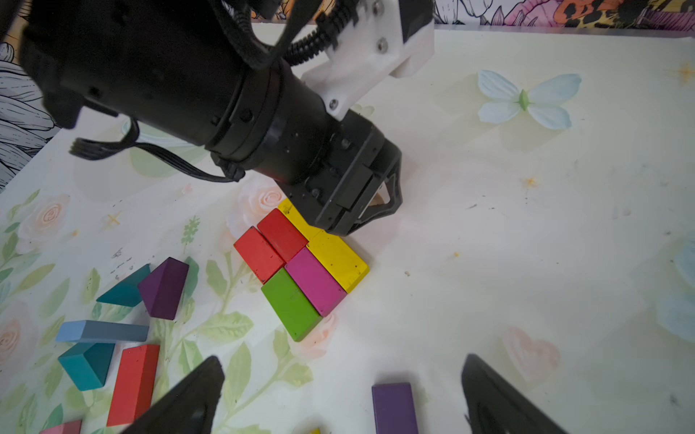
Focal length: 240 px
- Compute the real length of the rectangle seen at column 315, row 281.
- 6.2 cm.
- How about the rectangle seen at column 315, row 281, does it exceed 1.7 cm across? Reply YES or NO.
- YES.
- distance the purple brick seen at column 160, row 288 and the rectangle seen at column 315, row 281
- 16.2 cm.
